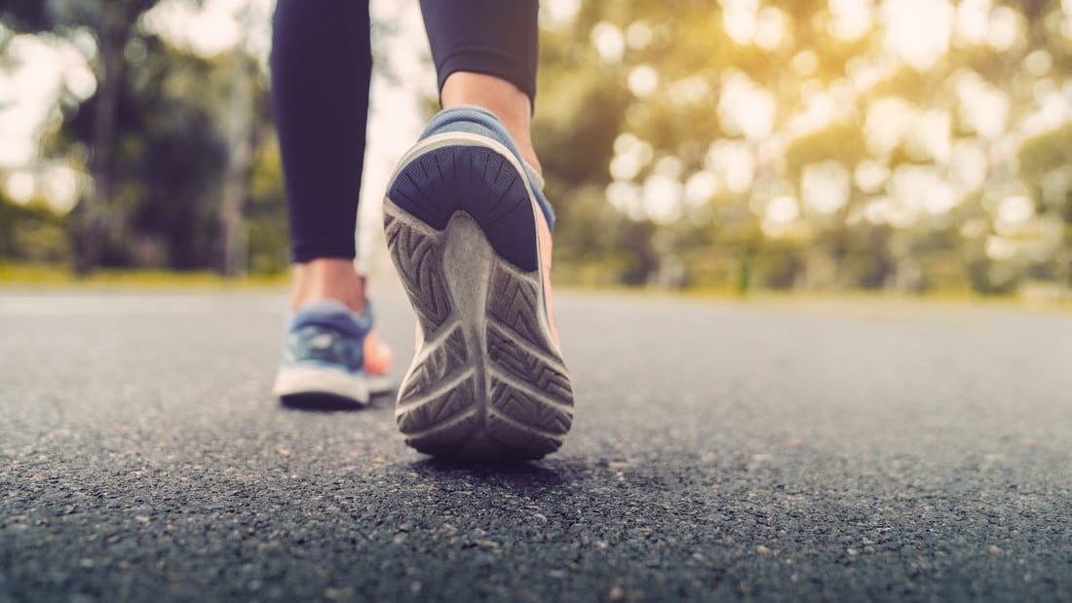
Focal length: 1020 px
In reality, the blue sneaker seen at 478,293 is 83 millimeters wide.
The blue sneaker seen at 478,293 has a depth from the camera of 612 millimeters.
